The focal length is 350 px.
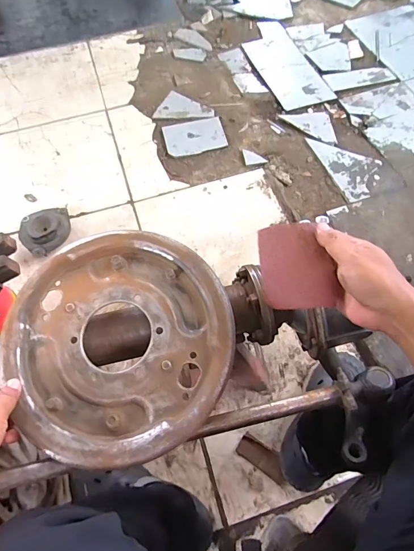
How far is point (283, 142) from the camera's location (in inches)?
42.65

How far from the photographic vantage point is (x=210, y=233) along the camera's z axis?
94.4 cm

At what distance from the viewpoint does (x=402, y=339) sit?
0.339m

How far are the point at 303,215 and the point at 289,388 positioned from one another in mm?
459

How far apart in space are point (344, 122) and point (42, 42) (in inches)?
44.75

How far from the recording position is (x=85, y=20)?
1337 millimetres

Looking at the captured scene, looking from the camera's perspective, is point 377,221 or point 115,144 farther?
point 115,144

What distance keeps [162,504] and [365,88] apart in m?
1.297

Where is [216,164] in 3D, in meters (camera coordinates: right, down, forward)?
(0.029, -0.334, 1.046)

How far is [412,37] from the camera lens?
127.6 cm

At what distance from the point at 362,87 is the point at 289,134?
1.081 feet

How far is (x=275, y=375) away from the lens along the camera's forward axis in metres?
0.790

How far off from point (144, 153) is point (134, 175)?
87mm

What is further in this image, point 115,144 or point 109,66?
point 109,66

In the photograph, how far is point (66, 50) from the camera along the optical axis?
49.62 inches

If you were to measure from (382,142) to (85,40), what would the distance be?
1.116 meters

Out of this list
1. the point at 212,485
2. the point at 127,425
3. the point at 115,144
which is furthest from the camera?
the point at 115,144

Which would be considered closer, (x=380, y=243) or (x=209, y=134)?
(x=380, y=243)

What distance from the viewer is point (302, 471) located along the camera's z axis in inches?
25.92

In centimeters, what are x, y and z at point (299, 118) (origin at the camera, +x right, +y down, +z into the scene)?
(29.6, -50.6, 111.8)

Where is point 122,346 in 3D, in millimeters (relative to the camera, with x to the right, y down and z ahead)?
(-119, 101, 496)

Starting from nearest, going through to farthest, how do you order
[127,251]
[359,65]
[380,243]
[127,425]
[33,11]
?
[127,425] < [127,251] < [380,243] < [359,65] < [33,11]

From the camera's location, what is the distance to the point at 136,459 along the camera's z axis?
0.405 m
